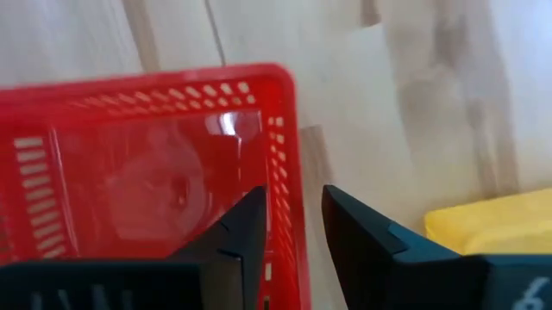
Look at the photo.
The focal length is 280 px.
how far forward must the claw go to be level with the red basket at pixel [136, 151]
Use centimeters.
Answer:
about 5.2 cm
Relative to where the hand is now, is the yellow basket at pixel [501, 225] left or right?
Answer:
right
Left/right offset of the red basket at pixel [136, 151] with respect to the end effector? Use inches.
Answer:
left by 3.5 in
